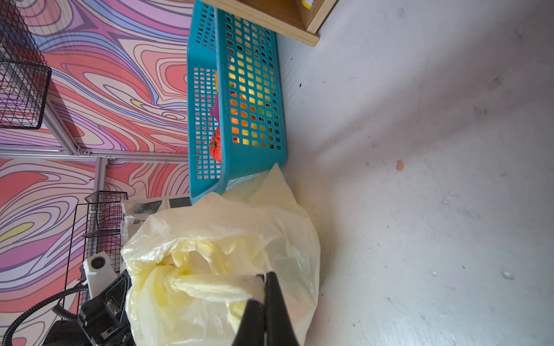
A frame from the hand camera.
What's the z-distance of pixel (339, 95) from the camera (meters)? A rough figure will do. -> About 0.20 meters from the camera.
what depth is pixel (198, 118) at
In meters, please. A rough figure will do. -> Depth: 0.44 meters.
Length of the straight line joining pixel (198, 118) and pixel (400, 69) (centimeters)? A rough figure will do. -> Somewhere around 40 centimeters.
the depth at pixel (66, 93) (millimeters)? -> Its depth is about 548 millimeters.
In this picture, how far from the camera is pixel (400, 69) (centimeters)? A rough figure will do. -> About 15 centimeters.
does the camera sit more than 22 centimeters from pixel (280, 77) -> Yes.
